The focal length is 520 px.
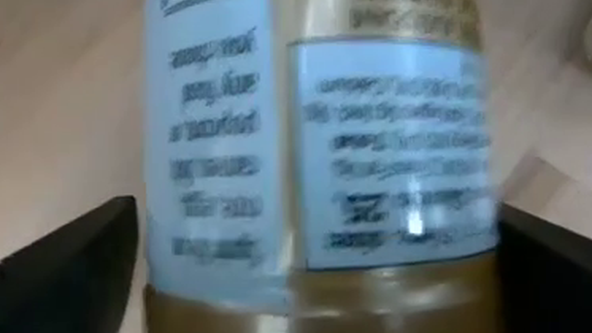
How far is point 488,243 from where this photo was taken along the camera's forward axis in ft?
0.27

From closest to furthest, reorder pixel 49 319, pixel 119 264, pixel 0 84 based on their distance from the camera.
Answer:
1. pixel 49 319
2. pixel 119 264
3. pixel 0 84

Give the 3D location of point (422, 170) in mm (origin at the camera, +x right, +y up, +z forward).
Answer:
(18, 0, 75)

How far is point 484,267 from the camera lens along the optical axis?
0.08m

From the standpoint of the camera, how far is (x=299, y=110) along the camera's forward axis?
0.235 ft

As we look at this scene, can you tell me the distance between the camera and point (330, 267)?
0.237ft

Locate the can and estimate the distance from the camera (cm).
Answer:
[316,122], 7.2 cm

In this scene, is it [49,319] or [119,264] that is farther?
[119,264]

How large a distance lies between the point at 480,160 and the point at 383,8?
0.03 m

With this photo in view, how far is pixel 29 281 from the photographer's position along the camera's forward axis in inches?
2.64

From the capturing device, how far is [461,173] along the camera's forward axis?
3.09 inches

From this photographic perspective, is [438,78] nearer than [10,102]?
Yes

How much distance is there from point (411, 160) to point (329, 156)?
0.039 feet

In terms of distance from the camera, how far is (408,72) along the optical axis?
0.07 meters

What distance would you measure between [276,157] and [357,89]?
1.5cm

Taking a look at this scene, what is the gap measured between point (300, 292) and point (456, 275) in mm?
23

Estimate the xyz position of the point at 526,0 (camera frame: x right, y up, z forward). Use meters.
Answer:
(0.059, 0.043, 0.136)

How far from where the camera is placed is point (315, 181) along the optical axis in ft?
0.24
